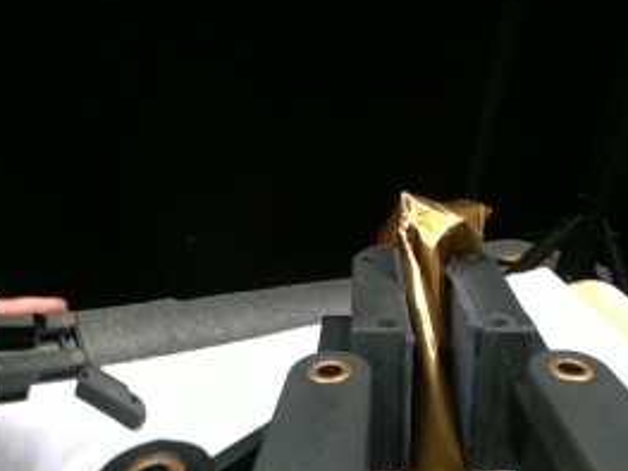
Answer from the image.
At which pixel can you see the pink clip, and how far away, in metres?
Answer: I can't find the pink clip in this picture.
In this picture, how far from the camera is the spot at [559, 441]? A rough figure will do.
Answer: 0.06 metres
